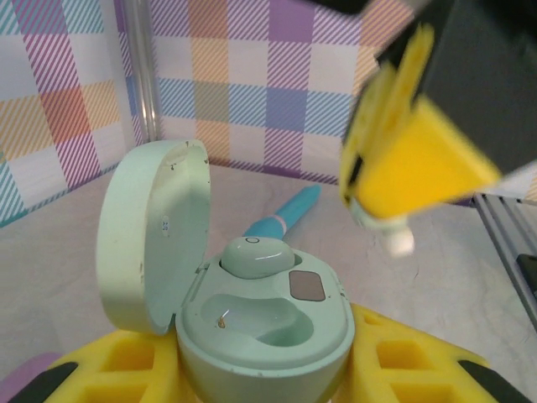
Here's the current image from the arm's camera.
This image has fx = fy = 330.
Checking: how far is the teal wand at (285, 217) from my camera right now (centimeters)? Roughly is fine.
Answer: 48 centimeters
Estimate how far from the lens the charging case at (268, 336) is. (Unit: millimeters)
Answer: 67 millimeters
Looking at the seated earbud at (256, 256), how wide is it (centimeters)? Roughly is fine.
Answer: 1 centimeter
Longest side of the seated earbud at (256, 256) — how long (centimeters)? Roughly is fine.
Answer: 2 centimeters
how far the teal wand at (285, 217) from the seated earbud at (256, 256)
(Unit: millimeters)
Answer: 397 millimeters
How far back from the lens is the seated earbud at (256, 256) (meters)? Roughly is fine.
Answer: 0.09 meters
